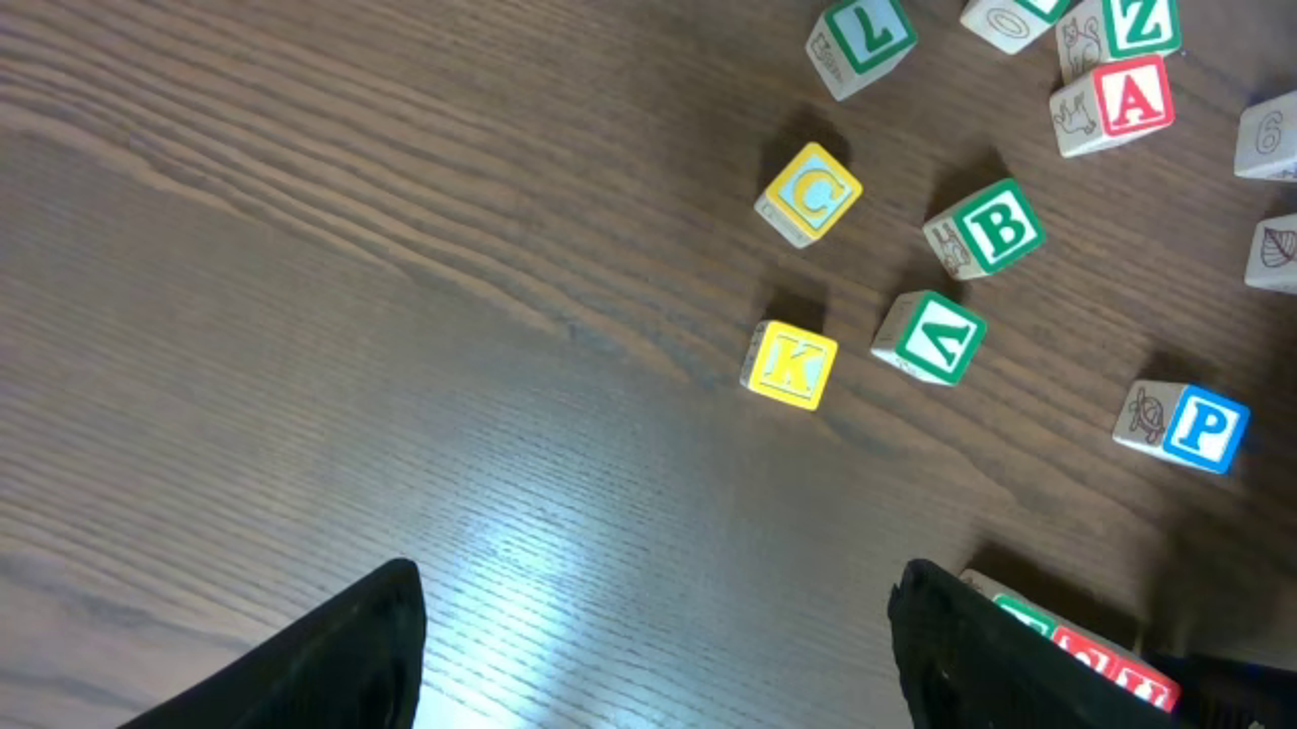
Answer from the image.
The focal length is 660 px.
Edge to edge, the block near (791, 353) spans 3 centimeters.
